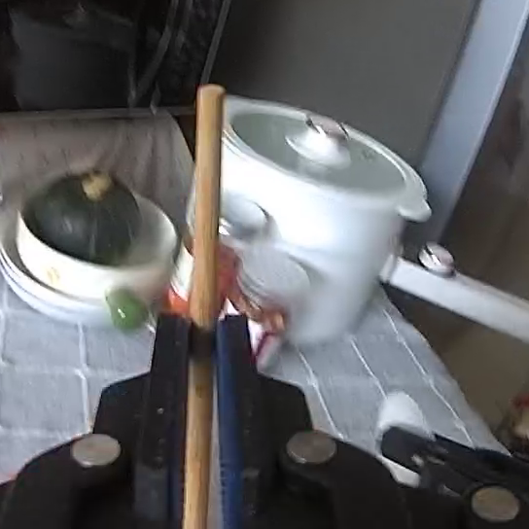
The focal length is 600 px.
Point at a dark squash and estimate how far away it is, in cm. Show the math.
Pixel: (88, 217)
Opposite edges: (42, 190), (134, 241)
Span in pixels = sqrt((134 - 42)^2 + (241 - 190)^2) = 105 px
Real span ≈ 9.6 cm
Depth = focal length * real span / span in pixels = 600 * 9.6 / 105 = 54.9 cm
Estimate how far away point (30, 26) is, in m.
0.577
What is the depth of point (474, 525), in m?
0.060
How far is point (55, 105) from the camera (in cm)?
65.0
